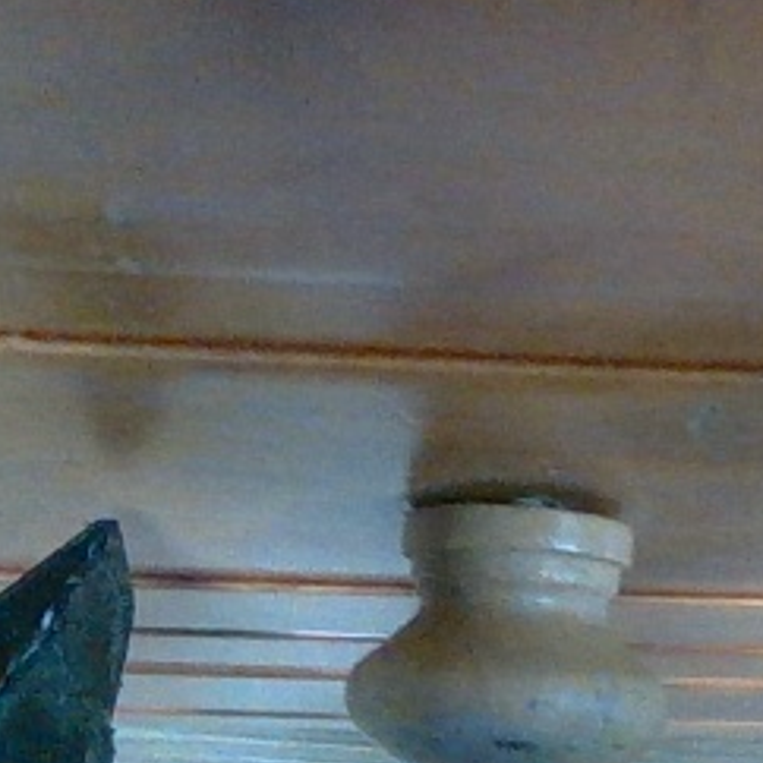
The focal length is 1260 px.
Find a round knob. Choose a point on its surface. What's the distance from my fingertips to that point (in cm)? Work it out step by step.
Where the fingertips would meet: pixel (623, 556), depth: about 10.0 cm
Round knob: pixel (499, 654), depth: about 9.2 cm
Forward = object depth - fingertip depth = 9.2 - 10.0 = -0.8 cm
Right of the fingertips: about -1.0 cm
Down from the fingertips: about 0.5 cm
Distance = sqrt(forward^2 + right^2 + down^2) = sqrt((-0.8)^2 + (-1.0)^2 + 0.5^2) = 1.4 cm
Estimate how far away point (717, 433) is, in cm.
8.6
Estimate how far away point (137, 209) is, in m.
0.063
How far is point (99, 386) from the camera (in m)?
0.082
